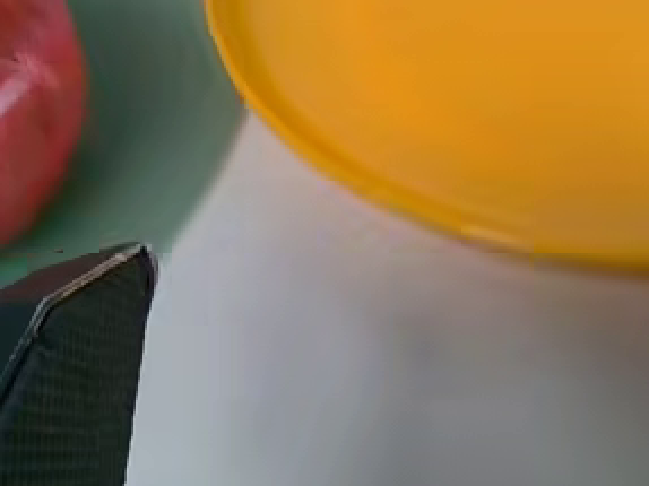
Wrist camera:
how far the spot at (96,319) from the spot at (46,62)
Give it in centimeters. -> About 10.0 centimeters
Let me know the depth of the spot at (564,159). Give it in centimeters. -> About 19.3 centimeters
Between the spot at (410,432) and the spot at (107,265), which is nearer the lens? -> The spot at (107,265)
Kindly provide the distance between the spot at (313,421) and the spot at (394,417). Give it in centimeters. -> About 1.5 centimeters
